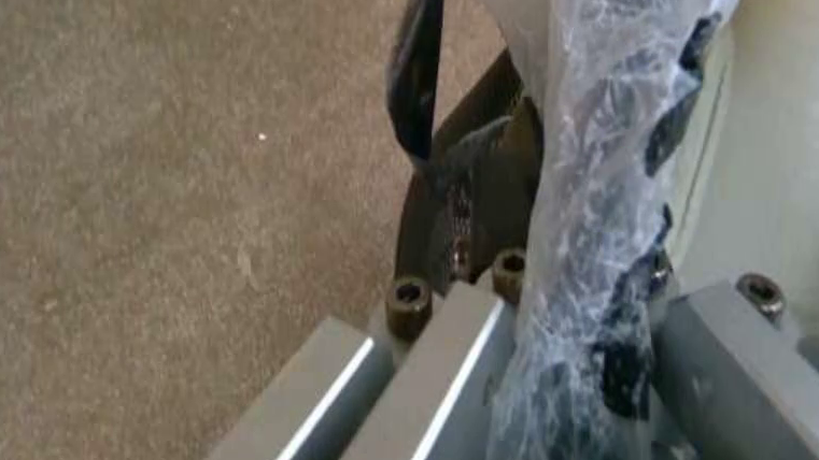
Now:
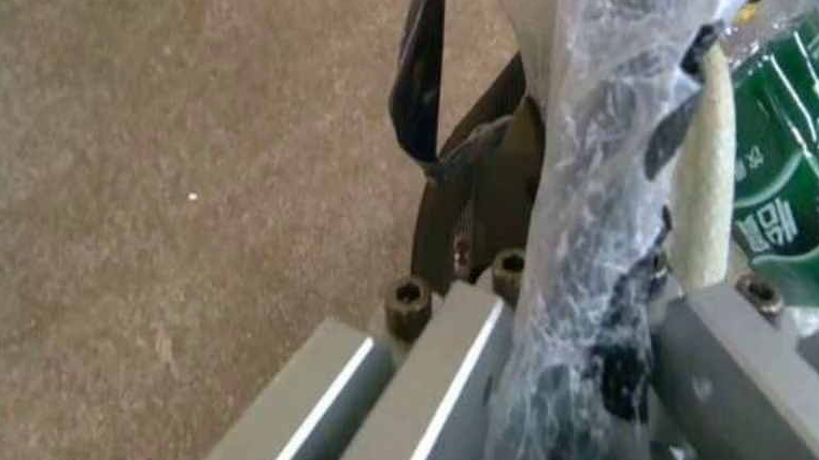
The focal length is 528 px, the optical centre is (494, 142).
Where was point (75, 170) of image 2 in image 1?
[164, 114]
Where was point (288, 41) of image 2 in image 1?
[339, 0]
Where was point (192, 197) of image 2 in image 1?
[261, 137]
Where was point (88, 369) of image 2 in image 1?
[184, 279]
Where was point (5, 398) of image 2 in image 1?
[122, 300]
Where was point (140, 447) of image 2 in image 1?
[229, 344]
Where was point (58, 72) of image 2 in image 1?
[145, 30]
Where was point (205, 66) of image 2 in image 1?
[267, 23]
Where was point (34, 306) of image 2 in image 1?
[138, 227]
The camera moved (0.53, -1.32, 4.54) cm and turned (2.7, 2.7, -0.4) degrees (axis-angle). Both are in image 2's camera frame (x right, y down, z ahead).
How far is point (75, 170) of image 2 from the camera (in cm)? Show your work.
Match in image 1: (164, 114)
Lens distortion: small
With the camera's turn undone = (164, 114) rotated by (-2.7, -2.7, 0.4) degrees = (129, 136)
Parallax in x = 129 − 75 = 54 px
Pixels from centre = 129 − 494 = -365 px
Depth = (focal length × move right − pixels from centre × move ahead) ÷ parallax = (528 × 0.53 − (-365) × 4.54) ÷ 54 = (279.84 − (-1657.1)) ÷ 54 = 1936.94 ÷ 54 = 35.9 cm
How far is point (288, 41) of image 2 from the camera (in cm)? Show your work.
Match in image 1: (339, 0)
Lens distortion: small, but non-square pixels can throw off triangulation
Depth ≈ 43.1 cm
